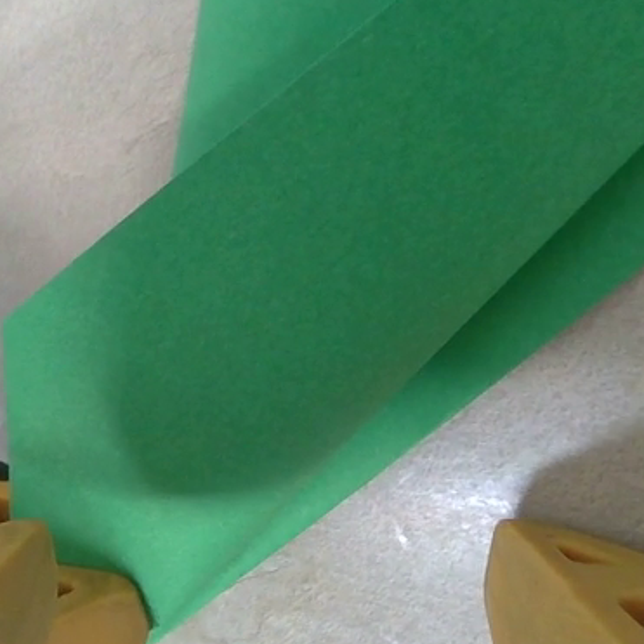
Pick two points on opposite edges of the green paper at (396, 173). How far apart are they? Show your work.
Actual size ≈ 4.3 cm
Edges: (313, 65), (533, 349)
Size in pixels = √((533 − 313)² + (349 − 65)²) = 359 px
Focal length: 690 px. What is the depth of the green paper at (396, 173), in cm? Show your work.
Depth = focal length × actual size / size in pixels = 690 × 4.3 / 359 = 8.3 cm
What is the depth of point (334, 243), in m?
0.078
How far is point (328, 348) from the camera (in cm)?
8.5
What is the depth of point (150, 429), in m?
0.097
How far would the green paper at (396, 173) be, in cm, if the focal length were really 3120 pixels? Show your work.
Depth = focal length × actual size / size in pixels = 3120 × 4.3 / 359 = 37.4 cm
